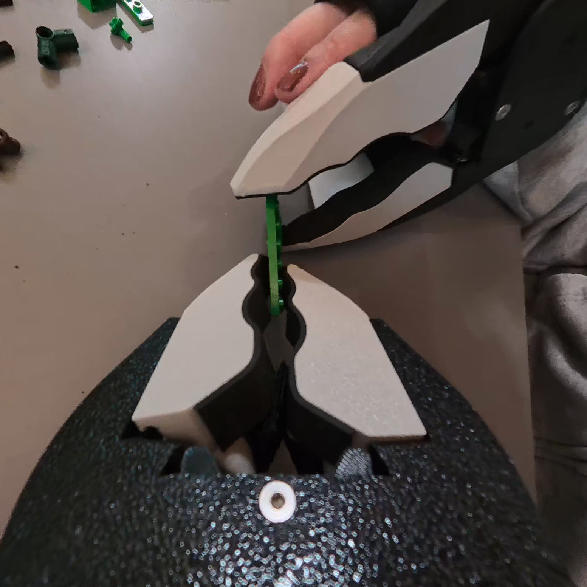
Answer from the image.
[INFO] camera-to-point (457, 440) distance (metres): 0.066
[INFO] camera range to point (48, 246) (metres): 0.116
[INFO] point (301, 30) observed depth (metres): 0.108
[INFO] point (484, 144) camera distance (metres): 0.133
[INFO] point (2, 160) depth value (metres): 0.116
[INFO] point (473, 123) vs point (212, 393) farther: point (473, 123)
